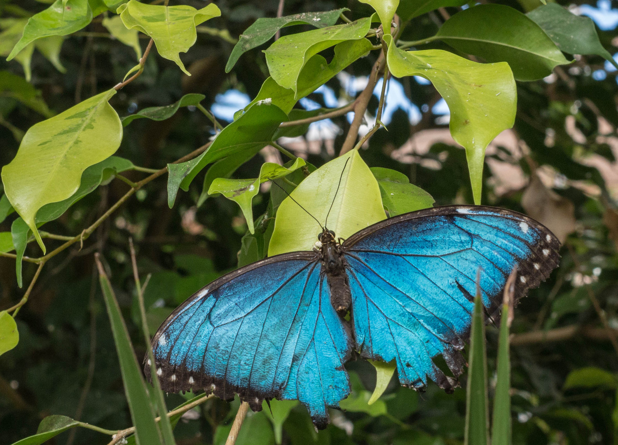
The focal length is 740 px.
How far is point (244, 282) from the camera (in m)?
0.217
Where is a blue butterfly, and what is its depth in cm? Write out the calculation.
Location: (361, 283)
Endpoints: (148, 373), (558, 243)
Span in pixels = √((558 − 148)² + (373 − 243)²) = 430 px
True span ≈ 12.4 cm
Depth = focal length × true span / span in pixels = 740 × 12.4 / 430 = 21.3 cm
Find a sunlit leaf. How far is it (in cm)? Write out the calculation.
Location: (466, 97)
Endpoints: (388, 36), (495, 134)
Span in pixels = √((495 − 388)² + (134 − 36)²) = 145 px
True span ≈ 3.7 cm
Depth = focal length × true span / span in pixels = 740 × 3.7 / 145 = 18.9 cm
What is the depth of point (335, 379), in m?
0.210
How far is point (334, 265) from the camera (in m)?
0.214
